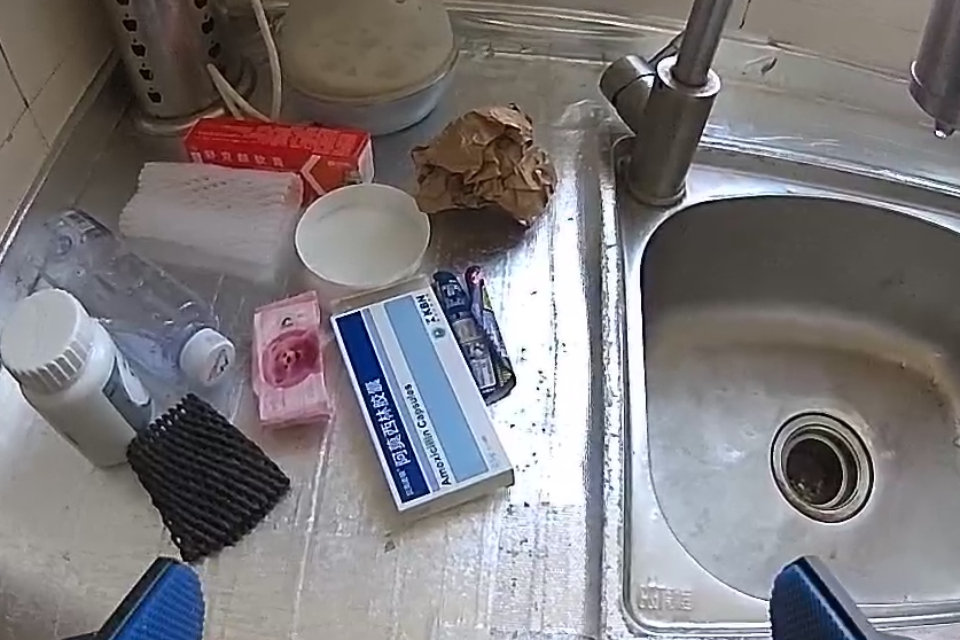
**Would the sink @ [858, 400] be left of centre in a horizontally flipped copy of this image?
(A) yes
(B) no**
(A)

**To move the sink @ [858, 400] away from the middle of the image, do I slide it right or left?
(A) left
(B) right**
(B)

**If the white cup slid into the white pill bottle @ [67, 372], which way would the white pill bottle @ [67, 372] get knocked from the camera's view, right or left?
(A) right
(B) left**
(B)

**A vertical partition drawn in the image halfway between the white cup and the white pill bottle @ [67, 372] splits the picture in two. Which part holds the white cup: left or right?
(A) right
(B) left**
(A)

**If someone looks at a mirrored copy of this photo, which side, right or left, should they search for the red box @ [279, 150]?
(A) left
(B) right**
(B)

